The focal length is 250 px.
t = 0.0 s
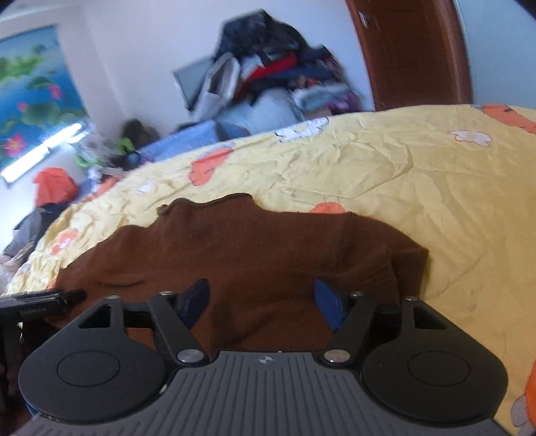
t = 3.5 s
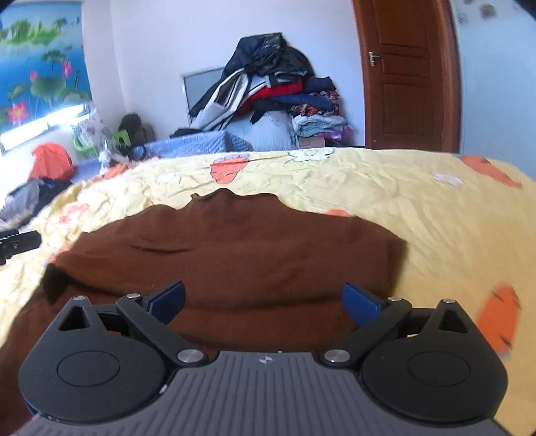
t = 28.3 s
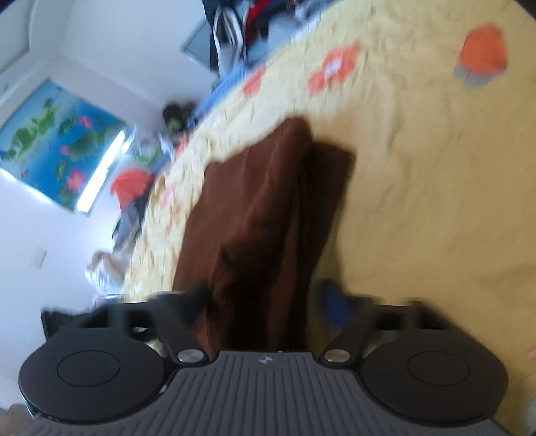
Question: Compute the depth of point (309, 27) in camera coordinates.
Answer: 47 centimeters

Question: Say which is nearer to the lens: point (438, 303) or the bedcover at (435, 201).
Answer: point (438, 303)

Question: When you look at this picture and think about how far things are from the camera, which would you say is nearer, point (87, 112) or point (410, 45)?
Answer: point (410, 45)

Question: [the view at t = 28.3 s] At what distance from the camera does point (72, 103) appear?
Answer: 182 centimeters

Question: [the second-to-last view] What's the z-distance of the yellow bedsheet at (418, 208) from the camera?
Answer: 29 centimeters

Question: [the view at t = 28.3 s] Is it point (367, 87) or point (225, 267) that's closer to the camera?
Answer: point (225, 267)

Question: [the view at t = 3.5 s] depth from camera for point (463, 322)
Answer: 6 centimeters

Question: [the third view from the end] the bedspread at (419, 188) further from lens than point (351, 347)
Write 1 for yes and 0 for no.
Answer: 1

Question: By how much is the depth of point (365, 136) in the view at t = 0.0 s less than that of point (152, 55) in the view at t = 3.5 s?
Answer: 171 centimeters

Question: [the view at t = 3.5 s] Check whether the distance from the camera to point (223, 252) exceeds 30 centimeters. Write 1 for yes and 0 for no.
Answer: 0

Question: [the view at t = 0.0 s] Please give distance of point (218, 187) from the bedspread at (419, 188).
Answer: 25 centimeters

